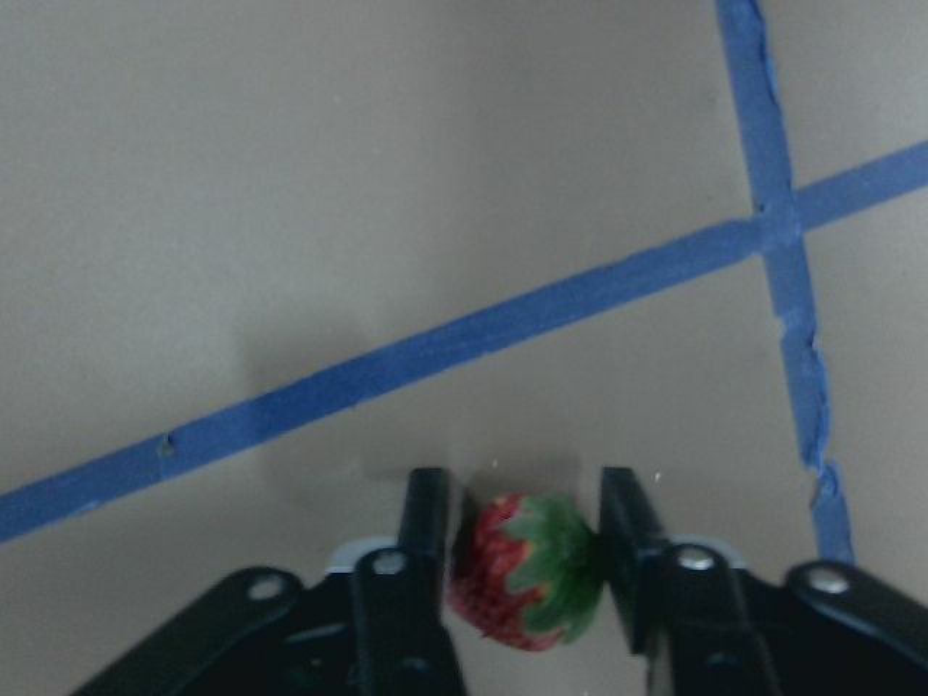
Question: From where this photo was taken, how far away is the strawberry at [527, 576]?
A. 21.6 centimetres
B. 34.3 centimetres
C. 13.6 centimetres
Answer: C. 13.6 centimetres

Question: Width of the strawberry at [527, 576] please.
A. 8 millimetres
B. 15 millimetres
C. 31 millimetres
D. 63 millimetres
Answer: C. 31 millimetres

